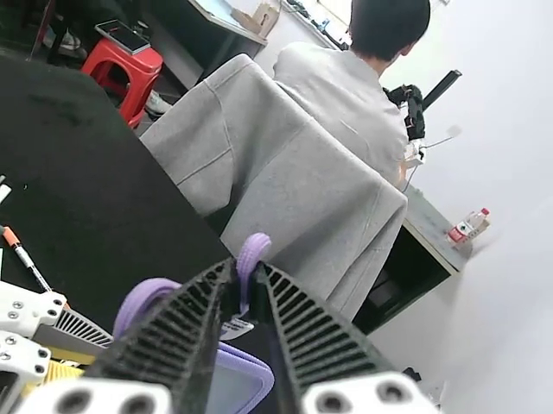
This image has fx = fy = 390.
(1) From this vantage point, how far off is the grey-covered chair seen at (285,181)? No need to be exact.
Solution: It's 31 in away.
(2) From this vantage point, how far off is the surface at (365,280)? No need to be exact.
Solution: It's 34 in away.
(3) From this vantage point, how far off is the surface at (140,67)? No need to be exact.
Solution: It's 67 in away.
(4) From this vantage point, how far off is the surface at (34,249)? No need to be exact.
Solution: It's 18 in away.
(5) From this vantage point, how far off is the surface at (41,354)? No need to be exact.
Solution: It's 8 in away.
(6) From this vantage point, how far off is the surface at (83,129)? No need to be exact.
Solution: It's 27 in away.
